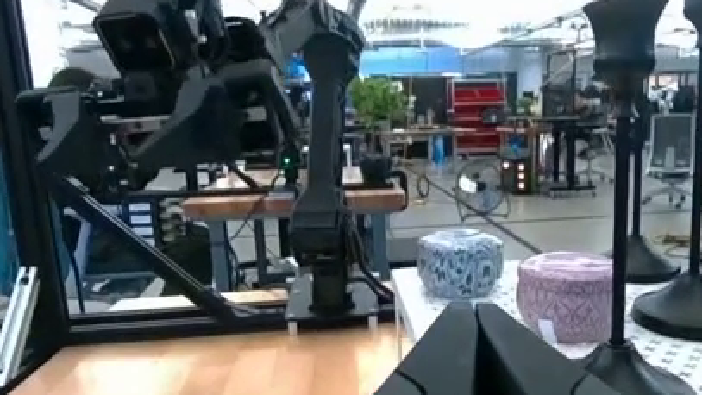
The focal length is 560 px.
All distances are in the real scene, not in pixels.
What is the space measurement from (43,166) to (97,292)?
2110 mm

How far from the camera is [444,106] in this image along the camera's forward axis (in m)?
5.649

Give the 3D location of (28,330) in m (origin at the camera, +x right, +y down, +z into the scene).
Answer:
(-0.380, 0.159, 0.710)

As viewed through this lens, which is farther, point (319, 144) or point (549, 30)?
point (549, 30)

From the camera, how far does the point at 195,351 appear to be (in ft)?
2.329

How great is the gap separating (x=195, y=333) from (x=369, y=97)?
200.3 cm

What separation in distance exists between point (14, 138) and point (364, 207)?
138.3 centimetres

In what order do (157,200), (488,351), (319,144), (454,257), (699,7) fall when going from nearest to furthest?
(488,351)
(699,7)
(454,257)
(319,144)
(157,200)

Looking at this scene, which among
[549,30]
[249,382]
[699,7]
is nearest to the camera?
[699,7]

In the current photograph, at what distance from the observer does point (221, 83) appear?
398mm

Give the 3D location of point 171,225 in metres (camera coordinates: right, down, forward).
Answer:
(-0.638, 0.103, 2.122)

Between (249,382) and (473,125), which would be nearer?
(249,382)

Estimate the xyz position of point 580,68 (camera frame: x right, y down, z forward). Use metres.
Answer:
(2.459, -1.392, 5.810)

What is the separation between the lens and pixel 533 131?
5.637 meters

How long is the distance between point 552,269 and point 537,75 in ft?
19.292

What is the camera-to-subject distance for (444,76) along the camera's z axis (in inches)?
220.32

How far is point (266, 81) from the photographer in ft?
1.341

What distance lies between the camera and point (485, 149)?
5.814 metres

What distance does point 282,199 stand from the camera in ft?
6.447

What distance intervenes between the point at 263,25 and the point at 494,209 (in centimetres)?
509.3

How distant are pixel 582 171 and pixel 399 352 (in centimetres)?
593.4

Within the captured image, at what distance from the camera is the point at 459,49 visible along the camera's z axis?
564.0cm

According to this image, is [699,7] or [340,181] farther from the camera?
[340,181]
